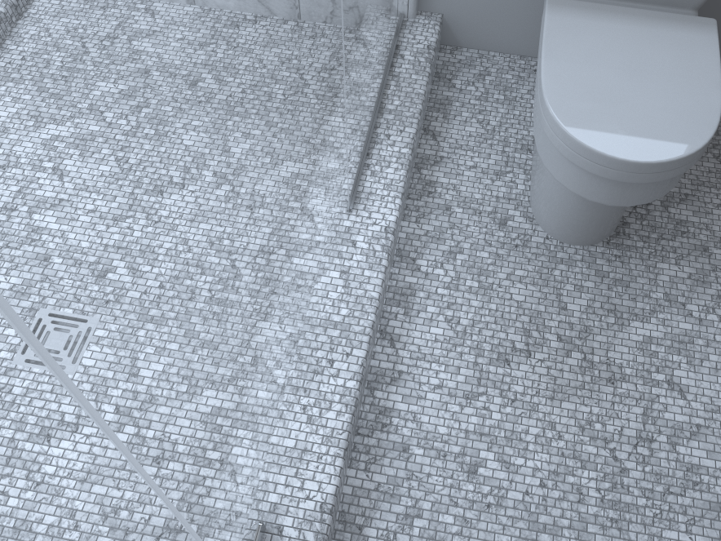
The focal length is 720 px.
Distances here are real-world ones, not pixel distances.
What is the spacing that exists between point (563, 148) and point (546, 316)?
17.4 inches

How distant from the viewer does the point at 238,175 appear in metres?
1.95

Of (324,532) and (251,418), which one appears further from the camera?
(251,418)

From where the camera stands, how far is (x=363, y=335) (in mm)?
1495

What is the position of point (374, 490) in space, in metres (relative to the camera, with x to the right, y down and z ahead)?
(0.03, 0.43, 1.43)

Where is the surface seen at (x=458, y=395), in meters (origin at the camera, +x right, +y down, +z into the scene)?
(0.21, 0.27, 1.53)

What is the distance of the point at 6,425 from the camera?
80.7 inches

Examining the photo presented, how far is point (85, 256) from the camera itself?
6.93ft

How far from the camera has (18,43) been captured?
2.53 meters

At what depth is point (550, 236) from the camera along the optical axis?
1758 millimetres

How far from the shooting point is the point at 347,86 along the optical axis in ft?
7.62

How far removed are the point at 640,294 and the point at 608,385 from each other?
0.26m

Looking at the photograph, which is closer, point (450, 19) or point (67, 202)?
point (450, 19)

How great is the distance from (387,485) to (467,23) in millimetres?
1324

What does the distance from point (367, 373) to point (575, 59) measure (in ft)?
2.52

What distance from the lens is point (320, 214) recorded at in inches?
80.3

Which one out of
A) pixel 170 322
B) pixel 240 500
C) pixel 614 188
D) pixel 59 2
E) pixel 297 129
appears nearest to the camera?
pixel 614 188

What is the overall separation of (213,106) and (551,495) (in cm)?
141

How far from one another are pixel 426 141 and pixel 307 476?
98 centimetres

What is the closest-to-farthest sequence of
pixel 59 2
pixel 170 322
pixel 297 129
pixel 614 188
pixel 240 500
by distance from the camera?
pixel 614 188 < pixel 240 500 < pixel 170 322 < pixel 297 129 < pixel 59 2

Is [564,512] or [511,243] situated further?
[511,243]

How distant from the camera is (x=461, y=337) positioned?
5.28 ft

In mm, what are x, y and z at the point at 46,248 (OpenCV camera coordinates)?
(-939, -66, 2191)
